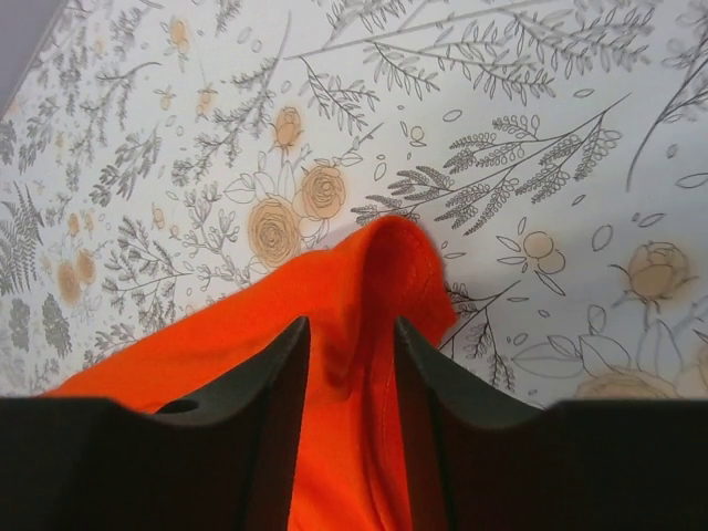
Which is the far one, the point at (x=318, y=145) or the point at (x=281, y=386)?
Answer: the point at (x=318, y=145)
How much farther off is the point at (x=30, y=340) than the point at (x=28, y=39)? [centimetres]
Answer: 9.3 centimetres
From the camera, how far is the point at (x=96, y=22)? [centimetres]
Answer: 30.6 centimetres
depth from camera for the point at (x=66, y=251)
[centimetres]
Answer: 38.2 centimetres
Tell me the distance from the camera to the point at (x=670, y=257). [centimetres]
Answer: 14.0 centimetres
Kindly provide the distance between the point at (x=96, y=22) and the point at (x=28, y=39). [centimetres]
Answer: 11.1 centimetres
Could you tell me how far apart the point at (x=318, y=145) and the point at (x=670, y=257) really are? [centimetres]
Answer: 15.2 centimetres
